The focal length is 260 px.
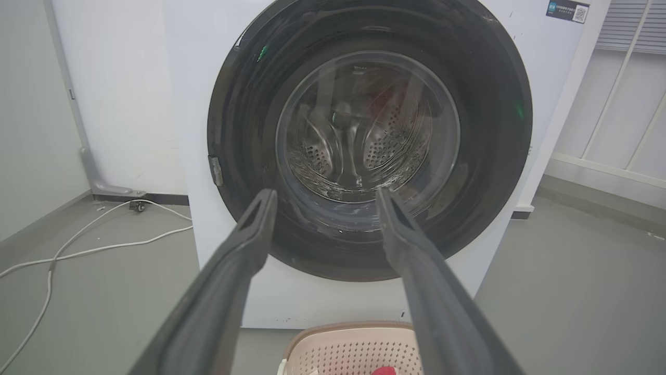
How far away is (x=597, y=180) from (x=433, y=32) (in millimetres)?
1786

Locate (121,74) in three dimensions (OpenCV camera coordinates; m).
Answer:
(-0.733, -0.371, 0.871)

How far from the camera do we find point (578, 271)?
0.894 m

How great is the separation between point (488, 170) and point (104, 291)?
995 mm

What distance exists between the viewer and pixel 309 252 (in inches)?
18.67

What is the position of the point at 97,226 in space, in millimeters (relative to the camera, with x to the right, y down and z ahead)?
(-888, 177, 943)

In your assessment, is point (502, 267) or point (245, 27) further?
point (502, 267)

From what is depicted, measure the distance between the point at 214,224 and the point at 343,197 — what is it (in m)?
0.250

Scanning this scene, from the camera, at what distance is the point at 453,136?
0.439m

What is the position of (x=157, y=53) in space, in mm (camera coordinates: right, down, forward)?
(-584, -427, 846)

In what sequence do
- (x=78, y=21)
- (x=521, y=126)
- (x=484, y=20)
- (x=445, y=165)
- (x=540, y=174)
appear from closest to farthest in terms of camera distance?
(x=484, y=20)
(x=521, y=126)
(x=445, y=165)
(x=78, y=21)
(x=540, y=174)

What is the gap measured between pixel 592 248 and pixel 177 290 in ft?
5.135

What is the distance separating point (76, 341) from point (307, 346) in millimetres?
558

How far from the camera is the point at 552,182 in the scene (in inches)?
60.12

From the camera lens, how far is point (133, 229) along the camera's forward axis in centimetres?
94.6

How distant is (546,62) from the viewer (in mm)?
376

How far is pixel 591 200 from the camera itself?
1.366 meters

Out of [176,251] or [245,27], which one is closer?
[245,27]

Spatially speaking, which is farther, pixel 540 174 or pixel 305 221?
pixel 540 174

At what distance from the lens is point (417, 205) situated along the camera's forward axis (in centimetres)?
49.0

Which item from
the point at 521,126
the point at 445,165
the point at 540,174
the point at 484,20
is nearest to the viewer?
the point at 484,20

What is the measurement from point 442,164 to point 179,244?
0.888 metres

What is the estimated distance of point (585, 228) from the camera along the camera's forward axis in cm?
115.9
